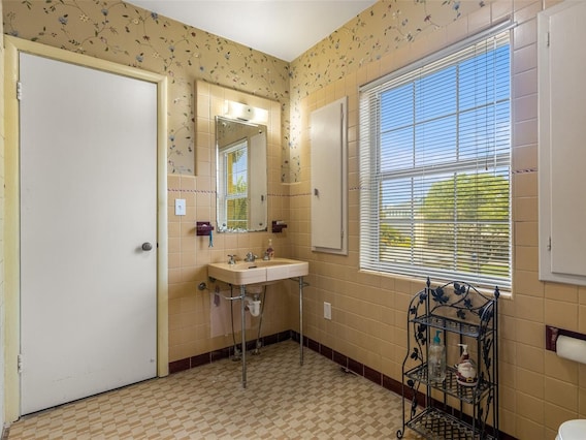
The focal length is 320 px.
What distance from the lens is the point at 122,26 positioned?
224 centimetres

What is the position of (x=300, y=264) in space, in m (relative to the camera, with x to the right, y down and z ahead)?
(0.06, 0.36, 2.57)

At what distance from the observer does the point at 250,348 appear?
2838 mm

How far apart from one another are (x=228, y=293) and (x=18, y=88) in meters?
1.91

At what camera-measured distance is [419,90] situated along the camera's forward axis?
202cm

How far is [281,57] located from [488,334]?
108 inches

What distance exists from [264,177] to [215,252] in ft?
2.63

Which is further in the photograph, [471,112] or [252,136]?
[252,136]

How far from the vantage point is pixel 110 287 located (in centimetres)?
221

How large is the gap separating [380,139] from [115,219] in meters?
1.91

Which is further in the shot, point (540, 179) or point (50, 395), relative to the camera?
point (50, 395)

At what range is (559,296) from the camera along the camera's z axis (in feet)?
4.61

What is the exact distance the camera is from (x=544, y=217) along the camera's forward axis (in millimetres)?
1431

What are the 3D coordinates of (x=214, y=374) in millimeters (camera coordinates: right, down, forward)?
(-590, 1156, 2442)

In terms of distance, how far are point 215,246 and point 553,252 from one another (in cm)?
218

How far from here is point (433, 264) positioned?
1946mm

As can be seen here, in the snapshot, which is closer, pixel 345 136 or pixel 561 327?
pixel 561 327

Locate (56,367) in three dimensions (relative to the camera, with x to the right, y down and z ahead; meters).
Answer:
(-1.46, 0.91, 2.03)

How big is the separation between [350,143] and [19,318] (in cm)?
239

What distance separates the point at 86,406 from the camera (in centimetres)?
204

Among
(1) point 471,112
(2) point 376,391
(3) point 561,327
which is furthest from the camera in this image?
(2) point 376,391

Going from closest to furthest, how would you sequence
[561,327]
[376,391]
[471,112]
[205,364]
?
[561,327] → [471,112] → [376,391] → [205,364]

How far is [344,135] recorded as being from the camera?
247 cm
